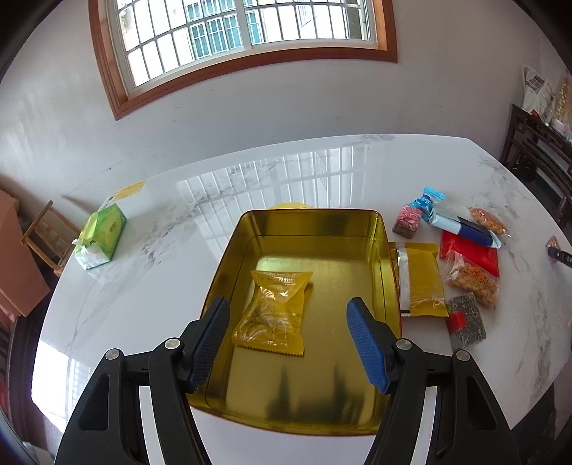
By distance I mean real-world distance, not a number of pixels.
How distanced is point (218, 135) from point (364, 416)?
1189 mm

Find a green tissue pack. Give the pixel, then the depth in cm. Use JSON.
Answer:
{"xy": [102, 234], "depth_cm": 32.9}

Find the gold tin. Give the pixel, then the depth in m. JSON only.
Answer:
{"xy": [311, 222], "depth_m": 0.277}

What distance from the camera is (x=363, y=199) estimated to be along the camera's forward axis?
0.350 m

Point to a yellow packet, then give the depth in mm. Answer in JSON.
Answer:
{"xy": [275, 308], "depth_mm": 215}

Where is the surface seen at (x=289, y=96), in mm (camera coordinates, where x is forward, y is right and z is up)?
(916, 16, 719)

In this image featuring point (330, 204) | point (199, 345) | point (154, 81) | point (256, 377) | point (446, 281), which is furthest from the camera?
point (154, 81)

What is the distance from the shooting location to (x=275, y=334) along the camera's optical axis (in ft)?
0.674

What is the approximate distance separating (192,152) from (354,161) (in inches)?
36.74

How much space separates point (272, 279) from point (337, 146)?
405 millimetres

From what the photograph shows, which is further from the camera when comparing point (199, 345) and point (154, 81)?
point (154, 81)

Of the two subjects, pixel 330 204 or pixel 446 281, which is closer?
pixel 446 281

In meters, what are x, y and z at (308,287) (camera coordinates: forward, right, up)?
(0.253, 0.026, -0.052)

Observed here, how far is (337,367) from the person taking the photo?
7.28 inches

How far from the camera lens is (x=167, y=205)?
43.2 cm

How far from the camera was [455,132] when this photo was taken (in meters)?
1.103

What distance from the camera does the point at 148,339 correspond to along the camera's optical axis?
0.225 metres

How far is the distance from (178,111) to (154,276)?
0.967 meters

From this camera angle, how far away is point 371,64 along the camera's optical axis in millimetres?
804

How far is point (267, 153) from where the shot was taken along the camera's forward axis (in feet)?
1.698
